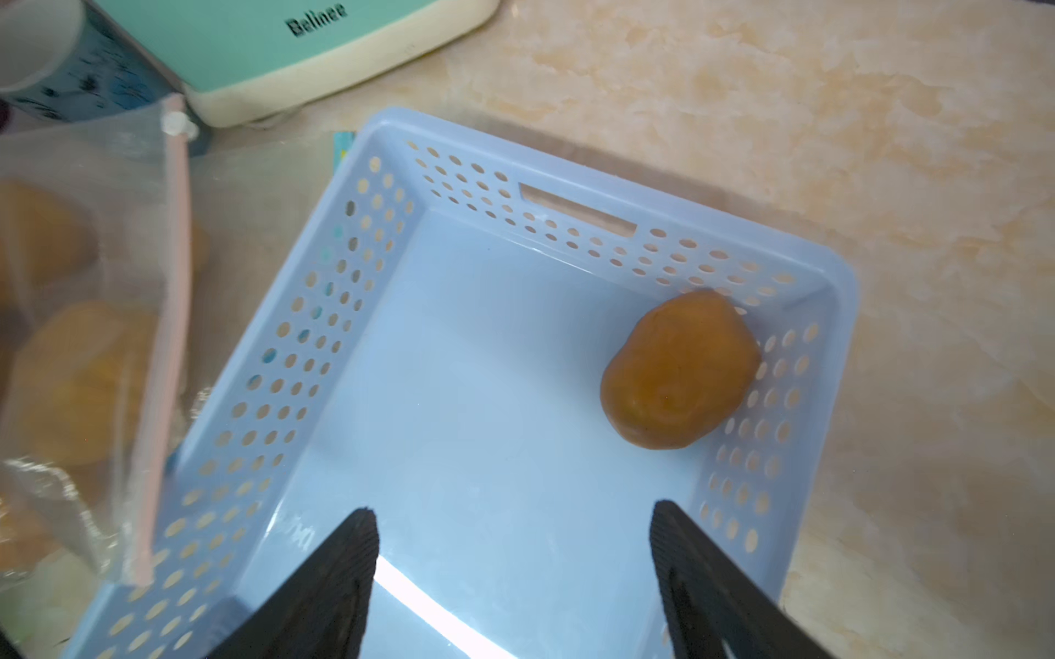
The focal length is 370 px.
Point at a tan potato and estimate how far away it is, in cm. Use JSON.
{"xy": [679, 376], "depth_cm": 18.1}
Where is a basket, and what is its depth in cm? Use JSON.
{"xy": [474, 273], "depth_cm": 26.4}
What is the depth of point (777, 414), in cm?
16.6
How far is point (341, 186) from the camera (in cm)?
20.1
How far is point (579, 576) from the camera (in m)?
0.21
